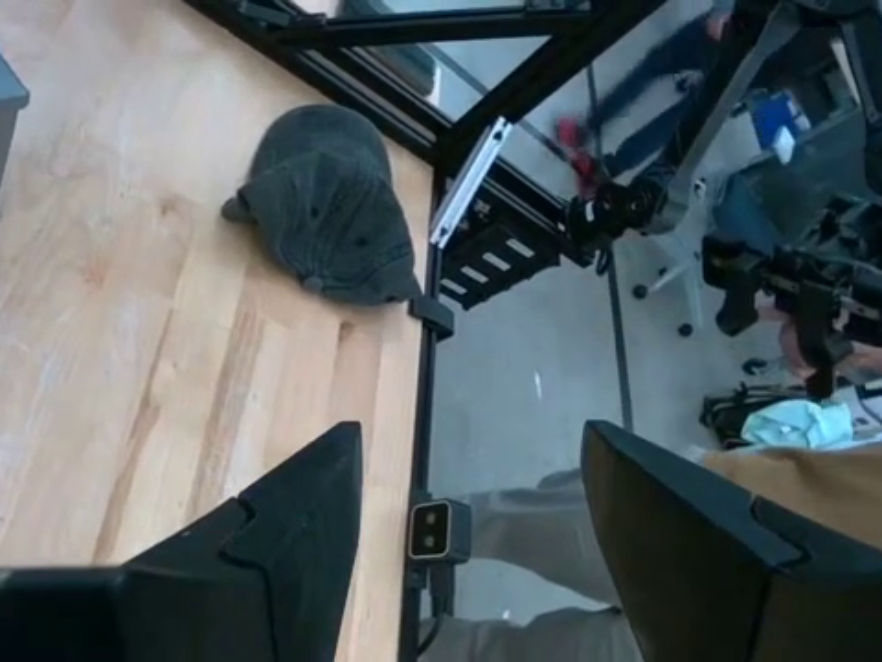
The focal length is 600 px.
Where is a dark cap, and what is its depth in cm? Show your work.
Pixel: (318, 195)
Endpoints: (262, 140), (412, 268)
Span in pixels = √((412 − 262)² + (268 − 140)²) = 197 px
Real span ≈ 17.5 cm
Distance = focal length × real span / span in pixels = 600 × 17.5 / 197 = 53.3 cm
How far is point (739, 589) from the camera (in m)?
0.062
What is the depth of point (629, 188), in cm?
78.1
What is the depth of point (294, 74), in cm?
62.9
